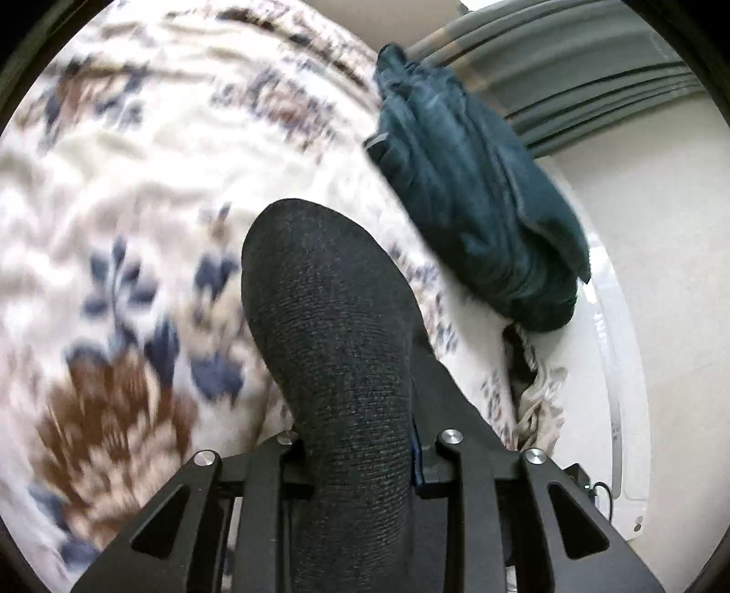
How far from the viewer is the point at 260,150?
11.16 inches

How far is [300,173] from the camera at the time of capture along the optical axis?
0.32 meters

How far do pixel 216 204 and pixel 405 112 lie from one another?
0.54 metres

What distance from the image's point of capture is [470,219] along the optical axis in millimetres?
464

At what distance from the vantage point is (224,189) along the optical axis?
237mm

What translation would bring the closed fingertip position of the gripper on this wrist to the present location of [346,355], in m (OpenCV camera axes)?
(-0.005, -0.022, -0.055)

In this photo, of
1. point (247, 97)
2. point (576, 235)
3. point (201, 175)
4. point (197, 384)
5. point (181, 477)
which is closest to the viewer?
point (181, 477)

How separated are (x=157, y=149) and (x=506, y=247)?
55.1cm

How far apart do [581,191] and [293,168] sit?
133.6cm

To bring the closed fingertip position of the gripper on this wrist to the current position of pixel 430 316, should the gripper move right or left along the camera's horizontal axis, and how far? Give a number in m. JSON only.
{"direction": "right", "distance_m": 0.106}

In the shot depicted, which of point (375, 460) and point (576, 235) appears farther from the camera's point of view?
point (576, 235)

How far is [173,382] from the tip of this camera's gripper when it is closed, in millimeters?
145

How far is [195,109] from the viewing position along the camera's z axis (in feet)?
0.71

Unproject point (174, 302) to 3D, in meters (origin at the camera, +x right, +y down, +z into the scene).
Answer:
(-0.148, -0.004, 0.180)

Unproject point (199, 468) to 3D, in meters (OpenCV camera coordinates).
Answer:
(-0.047, 0.046, 0.060)

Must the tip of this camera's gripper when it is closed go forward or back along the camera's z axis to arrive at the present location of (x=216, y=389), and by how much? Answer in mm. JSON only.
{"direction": "forward", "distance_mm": 58}

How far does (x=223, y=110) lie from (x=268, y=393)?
1.097 ft

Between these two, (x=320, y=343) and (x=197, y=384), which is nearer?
(x=320, y=343)

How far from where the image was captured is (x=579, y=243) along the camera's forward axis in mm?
496

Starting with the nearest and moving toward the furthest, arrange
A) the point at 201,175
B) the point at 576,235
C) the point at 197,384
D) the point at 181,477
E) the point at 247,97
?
the point at 181,477 → the point at 197,384 → the point at 201,175 → the point at 247,97 → the point at 576,235

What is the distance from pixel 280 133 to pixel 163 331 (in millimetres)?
298

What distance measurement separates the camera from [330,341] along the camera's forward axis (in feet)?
0.25

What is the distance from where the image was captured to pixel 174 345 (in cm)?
17.2

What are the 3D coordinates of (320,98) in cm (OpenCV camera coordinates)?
(-8.2, -38.3, 39.9)

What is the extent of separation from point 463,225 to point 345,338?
0.46m

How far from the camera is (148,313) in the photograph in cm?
16.1

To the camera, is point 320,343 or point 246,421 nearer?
point 320,343
